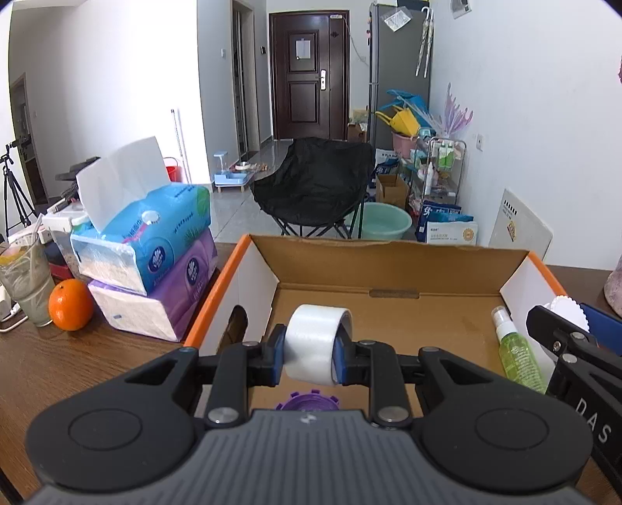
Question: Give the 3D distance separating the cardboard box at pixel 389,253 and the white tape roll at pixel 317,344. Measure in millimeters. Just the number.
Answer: 193

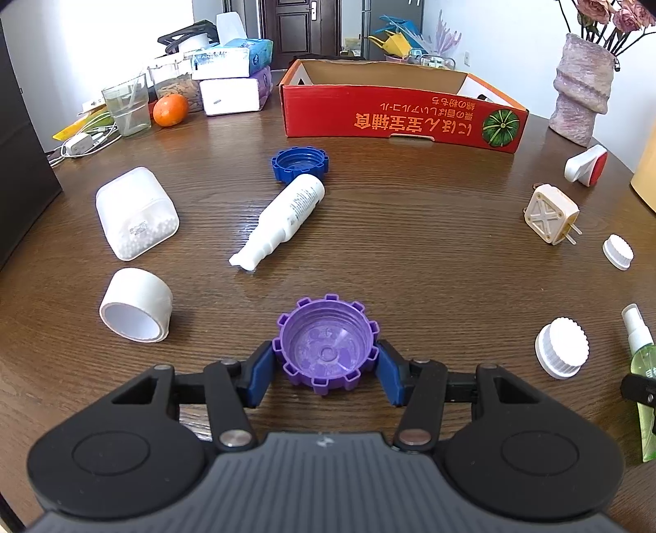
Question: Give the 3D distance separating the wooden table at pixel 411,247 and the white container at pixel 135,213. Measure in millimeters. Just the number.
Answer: 222

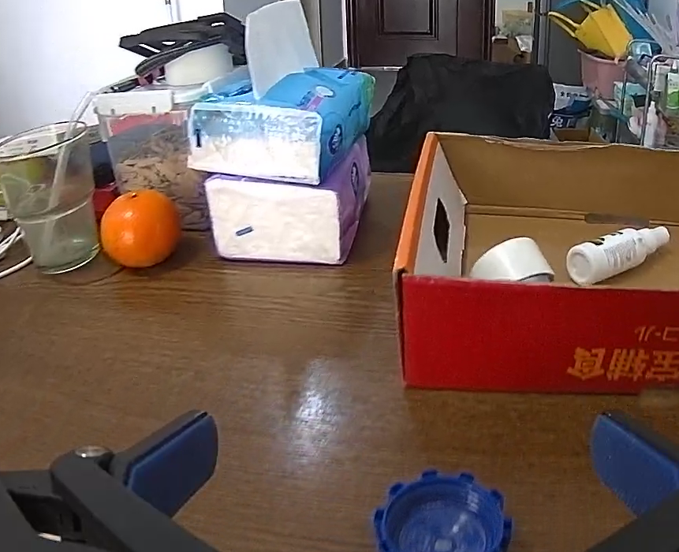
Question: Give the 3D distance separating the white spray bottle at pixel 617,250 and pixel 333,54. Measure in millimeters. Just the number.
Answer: 4313

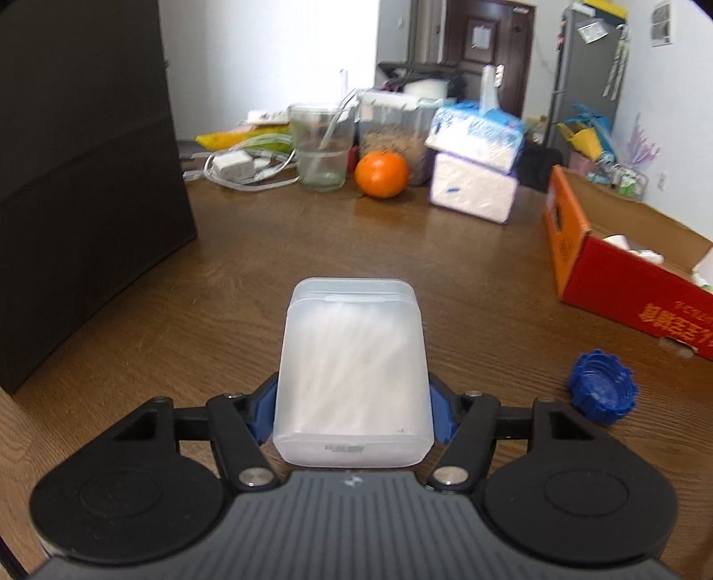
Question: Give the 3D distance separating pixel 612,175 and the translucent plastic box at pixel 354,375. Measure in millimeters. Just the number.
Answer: 2111

